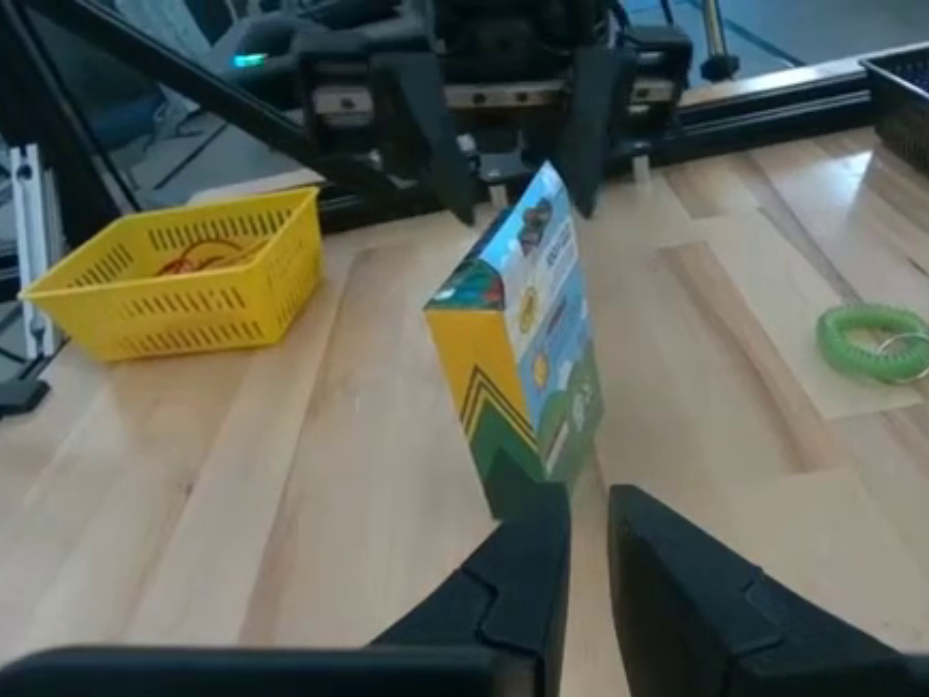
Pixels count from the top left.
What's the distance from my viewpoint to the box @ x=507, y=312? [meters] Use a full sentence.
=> From where the picture was taken, the box @ x=507, y=312 is about 0.209 metres away.
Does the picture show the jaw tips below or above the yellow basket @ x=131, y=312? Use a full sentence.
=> In the picture, the jaw tips are below the yellow basket @ x=131, y=312.
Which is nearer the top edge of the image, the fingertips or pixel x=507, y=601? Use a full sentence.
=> The fingertips are nearer the top of the image than pixel x=507, y=601.
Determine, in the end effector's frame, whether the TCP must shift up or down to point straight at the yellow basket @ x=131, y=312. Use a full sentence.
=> In gripper coordinates, pointing straight at the yellow basket @ x=131, y=312 requires the gripper to move down.
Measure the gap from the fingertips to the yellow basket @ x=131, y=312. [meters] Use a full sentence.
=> The gap between the jaw tips and the yellow basket is about 0.379 metres.
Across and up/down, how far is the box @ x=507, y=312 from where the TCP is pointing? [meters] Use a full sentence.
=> For a straight-on approach to the box @ x=507, y=312, shift the end effector 0.018 metres to the left and 0.004 metres up.
